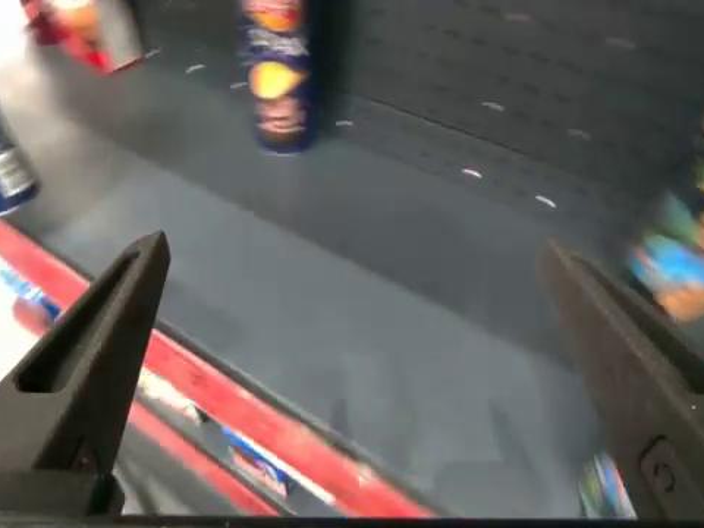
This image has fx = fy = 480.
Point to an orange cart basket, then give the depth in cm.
I don't see any orange cart basket in this image.
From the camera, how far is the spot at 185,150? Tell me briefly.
Along the camera's viewing axis, the spot at 185,150 is 50.4 cm out.
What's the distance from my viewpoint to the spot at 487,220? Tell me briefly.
The range from the camera to the spot at 487,220 is 46.2 cm.
